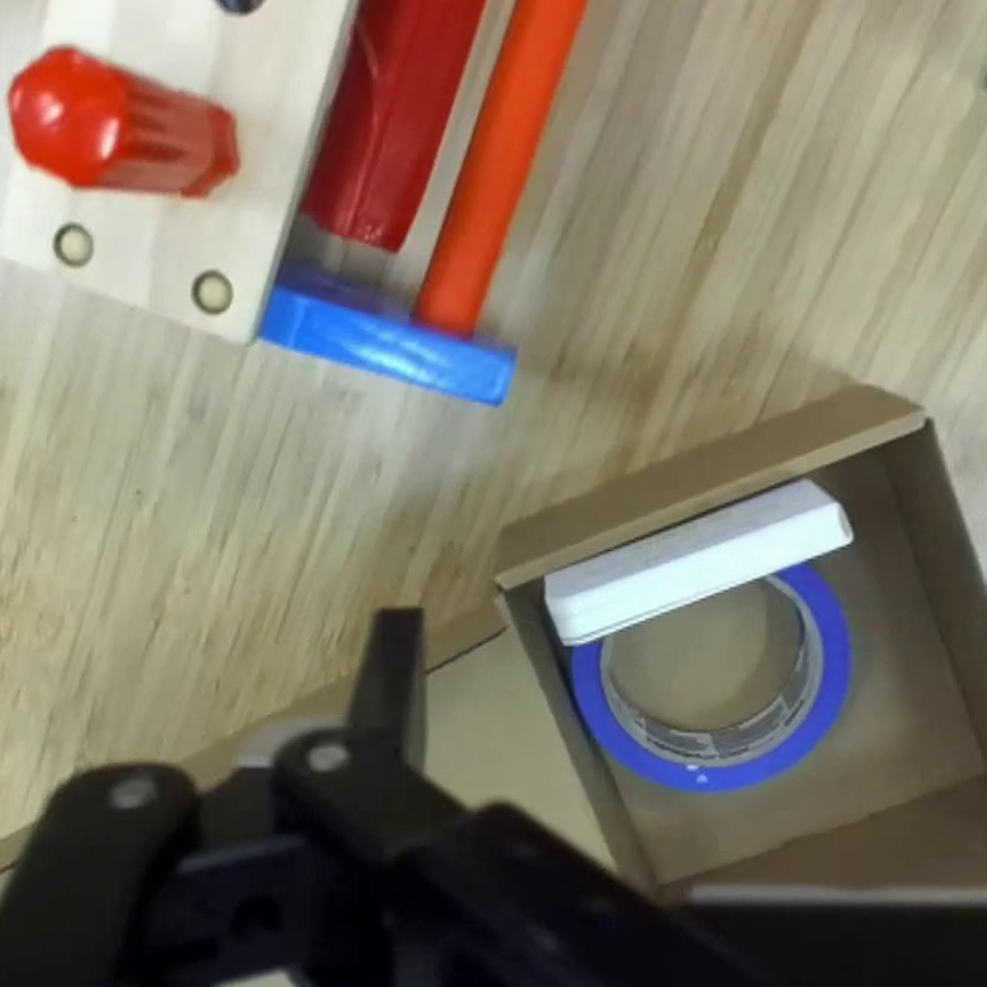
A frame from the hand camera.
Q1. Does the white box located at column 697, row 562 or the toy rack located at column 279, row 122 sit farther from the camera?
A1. white box

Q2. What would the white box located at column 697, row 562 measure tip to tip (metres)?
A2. 0.092

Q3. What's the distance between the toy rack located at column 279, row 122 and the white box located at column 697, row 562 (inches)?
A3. 6.6

